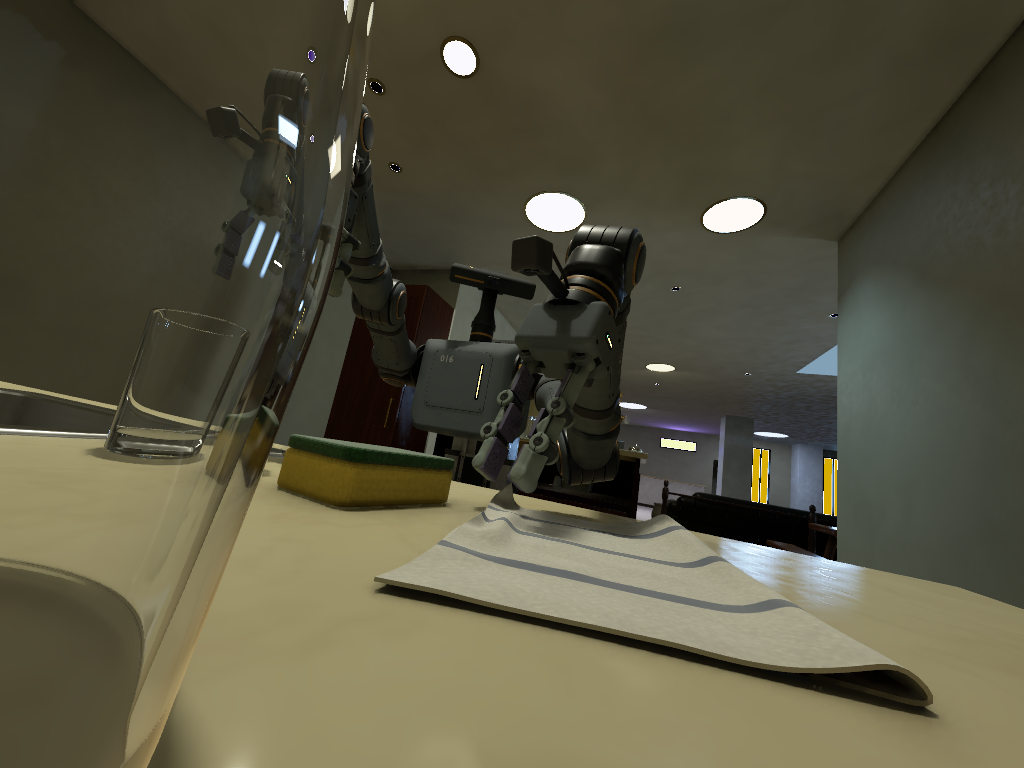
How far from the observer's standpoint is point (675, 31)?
1735 millimetres

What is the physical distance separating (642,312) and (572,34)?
330.5cm

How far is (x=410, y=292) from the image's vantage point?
9.285 ft

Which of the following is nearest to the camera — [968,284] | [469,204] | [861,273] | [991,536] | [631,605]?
[631,605]

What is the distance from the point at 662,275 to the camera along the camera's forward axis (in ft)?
12.46

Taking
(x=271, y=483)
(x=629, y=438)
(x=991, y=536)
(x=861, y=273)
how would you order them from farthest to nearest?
1. (x=629, y=438)
2. (x=861, y=273)
3. (x=991, y=536)
4. (x=271, y=483)

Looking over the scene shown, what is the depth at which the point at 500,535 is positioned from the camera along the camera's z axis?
0.562 feet

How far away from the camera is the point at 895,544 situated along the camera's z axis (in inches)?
75.71

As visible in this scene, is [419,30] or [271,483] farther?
[419,30]

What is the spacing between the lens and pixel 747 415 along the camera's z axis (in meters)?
9.61

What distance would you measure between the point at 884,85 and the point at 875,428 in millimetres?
1785

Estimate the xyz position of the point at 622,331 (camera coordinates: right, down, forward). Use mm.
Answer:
(122, -58, 411)

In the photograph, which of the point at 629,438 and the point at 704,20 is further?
the point at 629,438

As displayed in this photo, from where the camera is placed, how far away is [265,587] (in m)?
0.09

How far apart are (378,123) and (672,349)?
16.131 ft

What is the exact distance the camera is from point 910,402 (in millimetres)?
1919

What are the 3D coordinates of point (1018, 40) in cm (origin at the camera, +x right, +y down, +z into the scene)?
(206.1, -139.8, 151.2)

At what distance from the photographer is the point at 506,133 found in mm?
2443

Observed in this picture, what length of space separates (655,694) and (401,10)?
267.0 centimetres

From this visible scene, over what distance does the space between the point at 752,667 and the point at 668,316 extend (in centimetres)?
508.2

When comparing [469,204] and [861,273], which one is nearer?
[861,273]

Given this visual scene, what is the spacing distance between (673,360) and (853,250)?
12.310ft

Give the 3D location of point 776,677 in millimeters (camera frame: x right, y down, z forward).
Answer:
(65, 72, 91)
